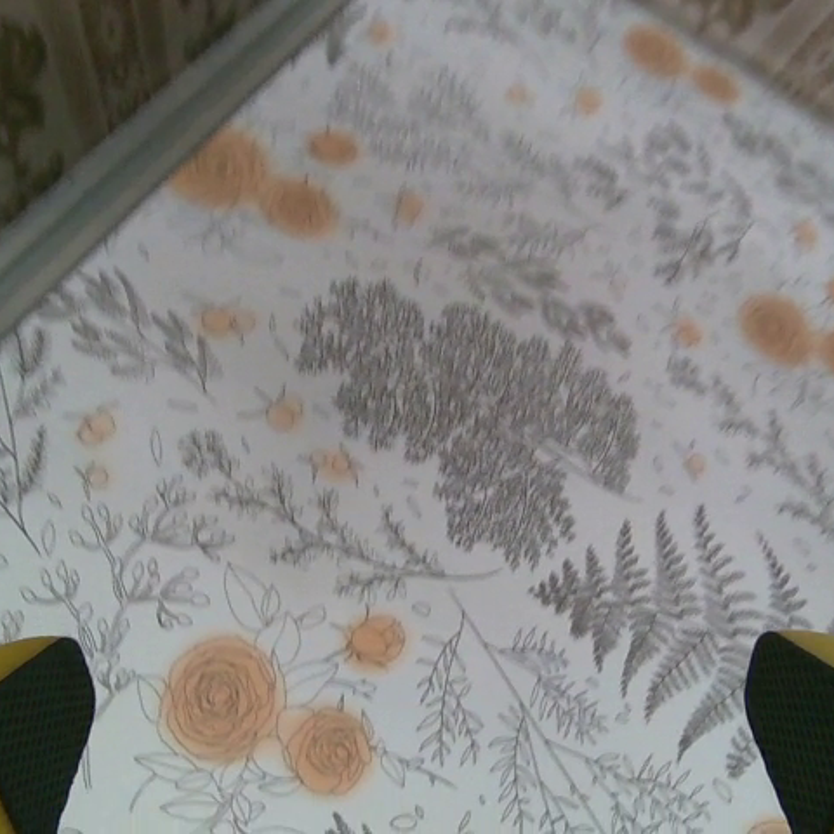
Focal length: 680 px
Question: What distance is the flowered table cover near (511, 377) from the camera at? (Unit: mm) Reply in plain English.
Answer: I'd say 296 mm.

Question: what's the side-to-side gap from the fingers to the flowered table cover
(Unit: mm) Reply in plain English.
Answer: Just about 44 mm to the right.

